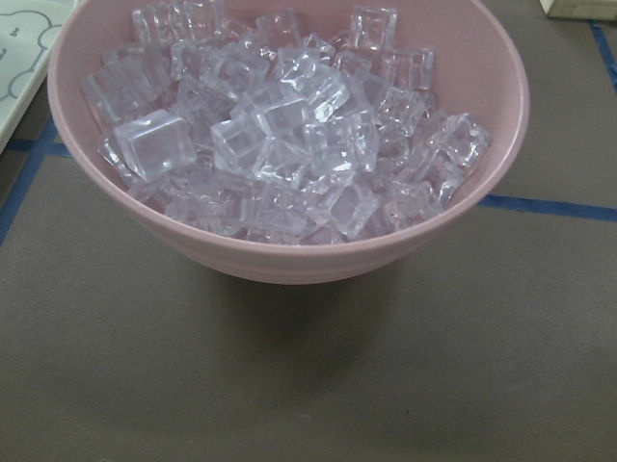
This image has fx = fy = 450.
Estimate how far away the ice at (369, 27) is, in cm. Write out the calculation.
Physical span ≈ 2.5 cm
Edge pixels: (351, 25), (394, 31)
Apparent span = √((394 − 351)² + (31 − 25)²) = 43 px
Distance = focal length × physical span ÷ apparent span = 450 × 2.5 ÷ 43 = 26.2 cm
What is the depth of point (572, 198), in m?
0.285
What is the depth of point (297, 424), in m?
0.206
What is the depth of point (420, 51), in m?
0.249
